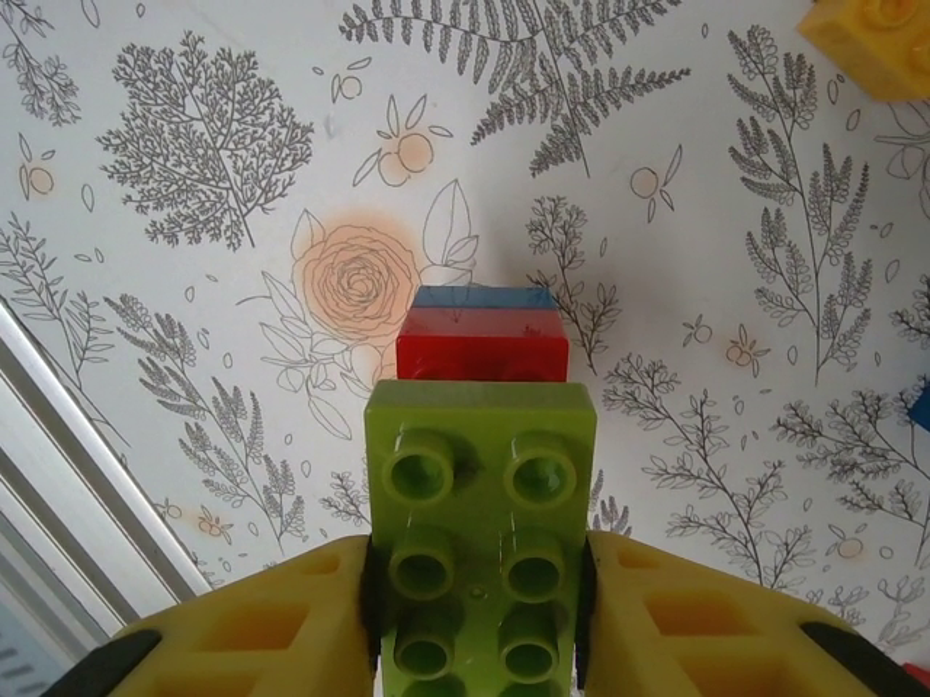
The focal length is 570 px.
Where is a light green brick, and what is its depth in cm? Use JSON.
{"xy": [480, 479], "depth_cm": 8.1}
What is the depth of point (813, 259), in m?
0.170
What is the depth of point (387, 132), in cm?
16.1
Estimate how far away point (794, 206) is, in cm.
16.5
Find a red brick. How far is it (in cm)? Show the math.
Pixel: (481, 353)
Endpoints: (397, 343), (568, 346)
Span in pixels = √((568 − 397)² + (346 − 343)²) = 171 px
Physical span ≈ 3.1 cm
Distance from the camera = focal length × physical span ÷ span in pixels = 570 × 3.1 ÷ 171 = 10.3 cm
